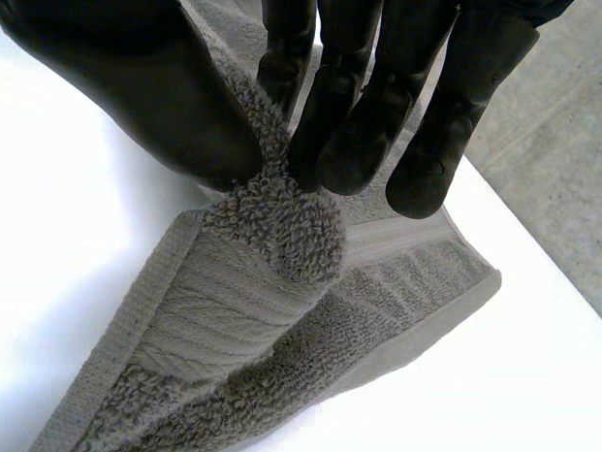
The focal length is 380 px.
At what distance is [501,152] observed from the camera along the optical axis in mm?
642

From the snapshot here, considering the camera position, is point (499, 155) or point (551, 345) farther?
point (499, 155)

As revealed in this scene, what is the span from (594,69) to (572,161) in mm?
133

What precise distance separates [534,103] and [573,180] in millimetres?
138

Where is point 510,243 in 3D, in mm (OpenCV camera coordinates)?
(289, 25, 529)

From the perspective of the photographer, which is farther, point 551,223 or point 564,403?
point 551,223

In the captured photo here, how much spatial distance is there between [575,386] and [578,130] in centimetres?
36.8

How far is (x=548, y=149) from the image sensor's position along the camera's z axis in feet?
1.936

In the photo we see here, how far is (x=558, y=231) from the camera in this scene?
0.579 meters

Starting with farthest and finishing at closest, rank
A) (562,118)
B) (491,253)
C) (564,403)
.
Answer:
(562,118), (491,253), (564,403)

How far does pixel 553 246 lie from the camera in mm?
583

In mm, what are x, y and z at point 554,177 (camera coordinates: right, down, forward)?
(387, -75, 584)

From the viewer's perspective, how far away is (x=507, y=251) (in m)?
0.507

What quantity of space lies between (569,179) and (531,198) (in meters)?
0.056

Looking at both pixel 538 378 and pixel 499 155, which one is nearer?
pixel 538 378

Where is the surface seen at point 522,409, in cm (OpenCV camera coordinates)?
(20.5, 17.1, 35.6)

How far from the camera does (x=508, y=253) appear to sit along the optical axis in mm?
505

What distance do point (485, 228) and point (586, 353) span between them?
0.182 m

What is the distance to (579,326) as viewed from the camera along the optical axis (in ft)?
1.591

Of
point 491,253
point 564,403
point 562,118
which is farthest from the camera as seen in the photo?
point 562,118

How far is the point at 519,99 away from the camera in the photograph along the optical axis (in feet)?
2.038

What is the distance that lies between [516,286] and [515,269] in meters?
0.034

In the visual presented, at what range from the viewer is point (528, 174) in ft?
2.002
